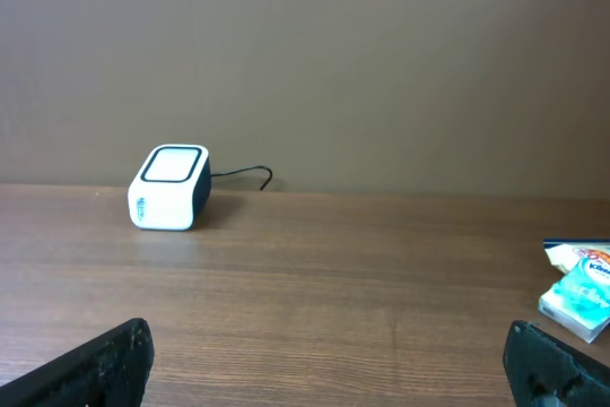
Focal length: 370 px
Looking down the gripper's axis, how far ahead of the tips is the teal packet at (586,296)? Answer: 21.0 centimetres
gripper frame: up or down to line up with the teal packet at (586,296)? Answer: down
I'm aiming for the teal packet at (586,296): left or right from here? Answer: right
